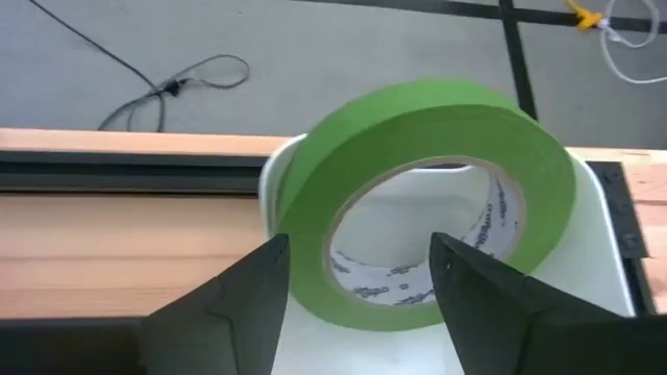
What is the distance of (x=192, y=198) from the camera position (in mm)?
199

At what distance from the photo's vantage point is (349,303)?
0.144m

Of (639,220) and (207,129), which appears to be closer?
(639,220)

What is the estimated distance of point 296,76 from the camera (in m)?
1.189

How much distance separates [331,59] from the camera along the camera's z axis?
4.018 feet

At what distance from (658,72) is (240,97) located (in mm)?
1720

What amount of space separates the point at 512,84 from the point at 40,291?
4.830 feet

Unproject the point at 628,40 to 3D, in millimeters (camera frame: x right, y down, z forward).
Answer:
(1291, -646, 1448)

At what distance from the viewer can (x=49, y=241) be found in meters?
0.182

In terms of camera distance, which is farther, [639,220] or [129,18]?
[129,18]

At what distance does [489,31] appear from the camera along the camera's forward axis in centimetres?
135.3

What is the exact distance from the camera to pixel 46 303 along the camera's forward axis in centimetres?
17.3

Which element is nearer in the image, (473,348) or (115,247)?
(473,348)

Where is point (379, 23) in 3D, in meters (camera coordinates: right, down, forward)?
(0.189, -0.640, 1.297)

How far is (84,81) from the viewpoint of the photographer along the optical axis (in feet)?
3.593

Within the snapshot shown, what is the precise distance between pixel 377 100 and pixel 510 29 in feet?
5.204

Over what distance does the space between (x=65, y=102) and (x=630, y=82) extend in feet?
6.959
